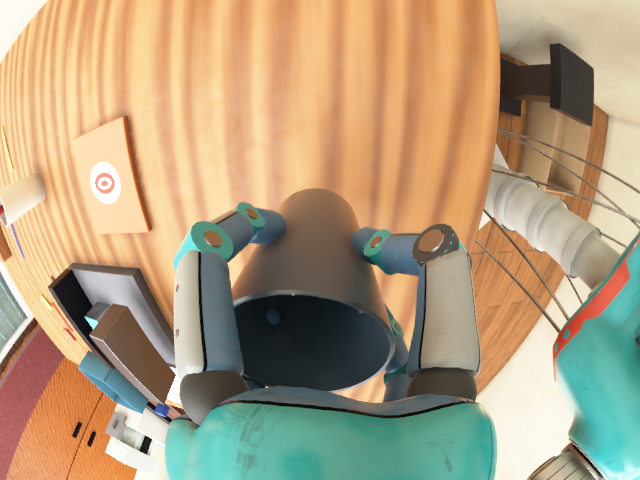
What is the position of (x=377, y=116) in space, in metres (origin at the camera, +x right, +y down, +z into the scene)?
(0.057, -0.123, 0.217)

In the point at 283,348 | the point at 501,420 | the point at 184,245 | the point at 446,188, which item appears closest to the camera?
the point at 184,245

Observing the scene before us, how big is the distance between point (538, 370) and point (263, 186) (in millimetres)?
2789

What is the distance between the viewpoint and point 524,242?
1.16 m

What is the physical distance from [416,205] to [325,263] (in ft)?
0.70

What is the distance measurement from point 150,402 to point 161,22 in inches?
59.88

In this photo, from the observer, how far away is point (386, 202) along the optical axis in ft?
0.86

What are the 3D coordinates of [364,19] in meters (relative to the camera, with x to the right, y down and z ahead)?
(0.043, -0.215, 0.165)

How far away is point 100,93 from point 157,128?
0.411 feet

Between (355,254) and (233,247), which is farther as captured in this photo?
(355,254)

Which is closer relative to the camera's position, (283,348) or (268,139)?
(283,348)

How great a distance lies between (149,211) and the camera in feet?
0.89

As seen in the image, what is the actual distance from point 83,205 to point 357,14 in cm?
47.2

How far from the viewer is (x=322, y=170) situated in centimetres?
24.7

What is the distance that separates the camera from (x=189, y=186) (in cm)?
25.5

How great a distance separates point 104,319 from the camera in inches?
9.90

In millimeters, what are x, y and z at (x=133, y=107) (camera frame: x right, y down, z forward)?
(-227, -161, 202)

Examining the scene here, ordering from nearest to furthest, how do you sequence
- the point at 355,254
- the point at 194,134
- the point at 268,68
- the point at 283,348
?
the point at 355,254
the point at 283,348
the point at 268,68
the point at 194,134

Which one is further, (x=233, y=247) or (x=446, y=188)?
(x=446, y=188)

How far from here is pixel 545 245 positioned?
1.260 ft

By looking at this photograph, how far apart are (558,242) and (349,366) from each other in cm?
54.1

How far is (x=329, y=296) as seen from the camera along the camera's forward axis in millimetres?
71

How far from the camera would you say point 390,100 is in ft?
0.68
